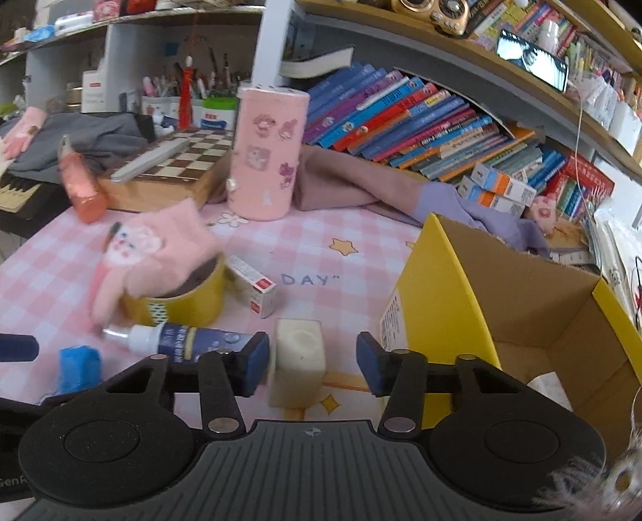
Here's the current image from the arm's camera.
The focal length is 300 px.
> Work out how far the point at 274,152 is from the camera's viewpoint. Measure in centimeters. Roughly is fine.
Maybe 32 cm.
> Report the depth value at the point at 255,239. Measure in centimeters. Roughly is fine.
33 cm or so.
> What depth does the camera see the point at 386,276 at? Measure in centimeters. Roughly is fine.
Somewhere near 33 cm.
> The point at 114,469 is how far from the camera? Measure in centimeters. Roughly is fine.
Somewhere near 4 cm.
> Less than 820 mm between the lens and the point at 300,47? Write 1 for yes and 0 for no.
1
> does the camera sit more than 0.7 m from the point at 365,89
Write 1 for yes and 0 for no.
0
